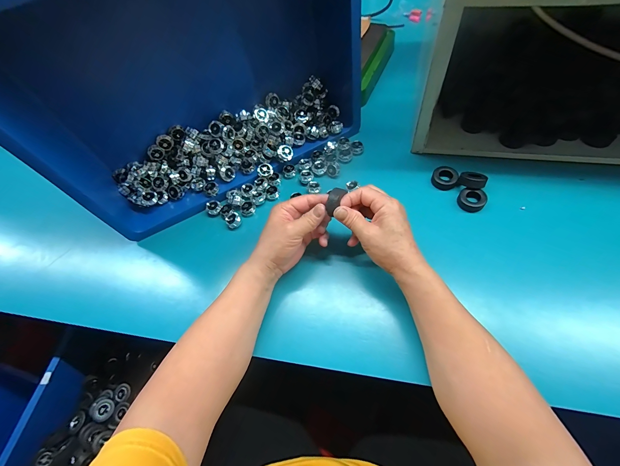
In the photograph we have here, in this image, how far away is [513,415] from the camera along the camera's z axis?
0.239 meters

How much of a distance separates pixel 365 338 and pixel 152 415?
241mm

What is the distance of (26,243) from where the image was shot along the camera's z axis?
3.959ft

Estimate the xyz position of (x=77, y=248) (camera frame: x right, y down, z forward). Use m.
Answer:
(-1.102, 0.075, 1.323)

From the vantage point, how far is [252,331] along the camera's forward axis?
0.347m

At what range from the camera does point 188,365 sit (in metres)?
0.299

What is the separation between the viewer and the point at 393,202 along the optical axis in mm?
328

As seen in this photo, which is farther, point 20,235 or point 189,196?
point 20,235

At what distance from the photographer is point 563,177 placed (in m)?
0.449

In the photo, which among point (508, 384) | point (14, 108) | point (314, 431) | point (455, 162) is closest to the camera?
point (508, 384)

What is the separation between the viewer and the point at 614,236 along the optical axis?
1.290 feet

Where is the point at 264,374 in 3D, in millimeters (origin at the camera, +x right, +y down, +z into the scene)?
(-90, 279, 551)

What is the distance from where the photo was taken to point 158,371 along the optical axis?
0.309 meters

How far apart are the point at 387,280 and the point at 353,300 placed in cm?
5.4

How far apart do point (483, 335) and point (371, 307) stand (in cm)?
12.8

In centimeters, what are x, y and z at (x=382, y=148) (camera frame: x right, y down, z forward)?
(13.2, -15.3, 50.8)

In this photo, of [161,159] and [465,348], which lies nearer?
[465,348]

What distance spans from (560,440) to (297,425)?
1.403 feet

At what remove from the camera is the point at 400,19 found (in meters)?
0.734

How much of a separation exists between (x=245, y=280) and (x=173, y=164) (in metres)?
0.291

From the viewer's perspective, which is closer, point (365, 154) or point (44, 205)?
point (365, 154)

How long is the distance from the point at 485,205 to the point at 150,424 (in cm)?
50.3

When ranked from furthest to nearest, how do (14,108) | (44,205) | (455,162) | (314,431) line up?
(44,205) → (314,431) → (455,162) → (14,108)
